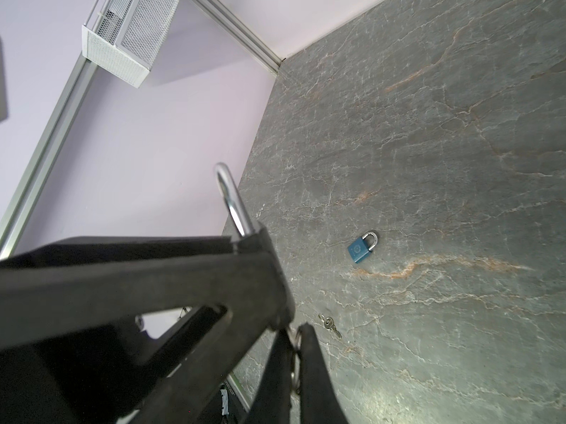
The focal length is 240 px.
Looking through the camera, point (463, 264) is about nine inches away.
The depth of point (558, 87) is eight inches.
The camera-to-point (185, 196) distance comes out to twenty-six inches.
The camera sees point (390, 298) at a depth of eleven inches.
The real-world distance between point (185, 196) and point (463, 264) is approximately twenty-four inches.
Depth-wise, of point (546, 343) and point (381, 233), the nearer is point (546, 343).
